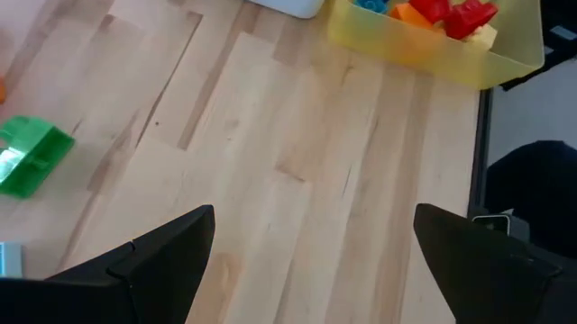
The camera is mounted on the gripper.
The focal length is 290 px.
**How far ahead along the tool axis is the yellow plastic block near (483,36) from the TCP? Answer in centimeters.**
Roughly 31.0 cm ahead of the tips.

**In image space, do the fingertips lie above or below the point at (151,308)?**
In the image, the fingertips are above the point at (151,308).

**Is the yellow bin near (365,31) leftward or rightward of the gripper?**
Easy: right.

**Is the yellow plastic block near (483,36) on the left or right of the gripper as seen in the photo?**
From what I can see, right.

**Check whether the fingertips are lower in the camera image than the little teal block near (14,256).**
No.

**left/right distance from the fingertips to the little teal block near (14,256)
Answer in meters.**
About 0.225 m to the left, I think.

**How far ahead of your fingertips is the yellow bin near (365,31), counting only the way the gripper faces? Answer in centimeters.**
Estimated 26.6 cm.

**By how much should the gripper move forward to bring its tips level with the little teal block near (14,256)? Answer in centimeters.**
The little teal block near (14,256): 9.0 cm.

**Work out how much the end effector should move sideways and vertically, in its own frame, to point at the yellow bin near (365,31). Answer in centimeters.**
The in-plane displacement from the gripper axis to the yellow bin near (365,31) amounts to 7.4 cm to the right and 8.5 cm up.

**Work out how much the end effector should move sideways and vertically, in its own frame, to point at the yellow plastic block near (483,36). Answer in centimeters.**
It's 23.6 cm to the right and 8.4 cm up.

